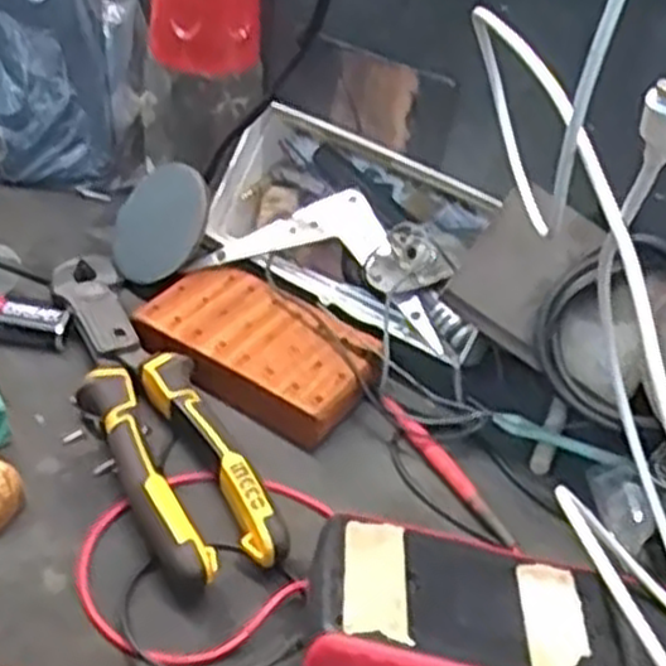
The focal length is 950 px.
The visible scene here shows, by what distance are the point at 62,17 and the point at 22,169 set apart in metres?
0.10

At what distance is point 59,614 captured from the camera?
393 millimetres

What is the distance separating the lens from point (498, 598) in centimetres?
39.1

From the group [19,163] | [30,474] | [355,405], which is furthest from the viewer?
[19,163]

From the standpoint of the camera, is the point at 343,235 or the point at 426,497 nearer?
the point at 426,497

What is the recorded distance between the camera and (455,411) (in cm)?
49.2

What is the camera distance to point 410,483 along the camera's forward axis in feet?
1.57

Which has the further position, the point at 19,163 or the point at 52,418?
the point at 19,163

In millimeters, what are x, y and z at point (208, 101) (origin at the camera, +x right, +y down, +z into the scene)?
(-73, -136, 555)

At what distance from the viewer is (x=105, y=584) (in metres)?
0.40

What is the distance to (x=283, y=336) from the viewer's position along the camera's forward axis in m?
0.51

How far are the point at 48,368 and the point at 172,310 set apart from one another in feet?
0.24

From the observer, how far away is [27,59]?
598mm

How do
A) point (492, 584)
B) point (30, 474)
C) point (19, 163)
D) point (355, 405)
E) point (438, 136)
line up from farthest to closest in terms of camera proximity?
point (19, 163) → point (438, 136) → point (355, 405) → point (30, 474) → point (492, 584)

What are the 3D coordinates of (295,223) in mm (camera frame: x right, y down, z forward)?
(-21, -63, 544)

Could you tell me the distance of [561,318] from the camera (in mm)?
450

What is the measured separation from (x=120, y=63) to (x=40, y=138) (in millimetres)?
72

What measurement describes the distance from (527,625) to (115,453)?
0.659ft

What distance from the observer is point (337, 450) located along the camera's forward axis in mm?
487

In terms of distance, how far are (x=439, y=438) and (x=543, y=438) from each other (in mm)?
56

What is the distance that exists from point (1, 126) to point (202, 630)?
1.205 ft

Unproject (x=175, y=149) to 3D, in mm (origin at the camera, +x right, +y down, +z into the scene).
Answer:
(-98, -115, 587)

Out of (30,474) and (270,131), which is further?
(270,131)
